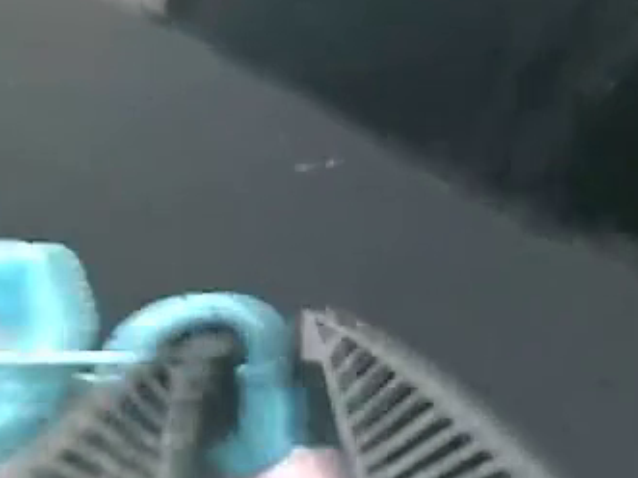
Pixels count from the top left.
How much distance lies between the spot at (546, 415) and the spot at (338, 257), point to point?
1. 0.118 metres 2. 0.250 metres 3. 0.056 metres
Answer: 1. 0.118 metres
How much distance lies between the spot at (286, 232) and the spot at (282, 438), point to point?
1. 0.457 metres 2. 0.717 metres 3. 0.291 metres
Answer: 3. 0.291 metres
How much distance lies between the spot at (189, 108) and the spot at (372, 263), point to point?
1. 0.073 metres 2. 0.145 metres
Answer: 2. 0.145 metres
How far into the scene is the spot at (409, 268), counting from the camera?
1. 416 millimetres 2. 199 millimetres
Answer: 1. 416 millimetres
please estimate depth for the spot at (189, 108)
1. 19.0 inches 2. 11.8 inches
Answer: 1. 19.0 inches
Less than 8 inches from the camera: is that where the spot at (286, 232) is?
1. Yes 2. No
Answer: 2. No
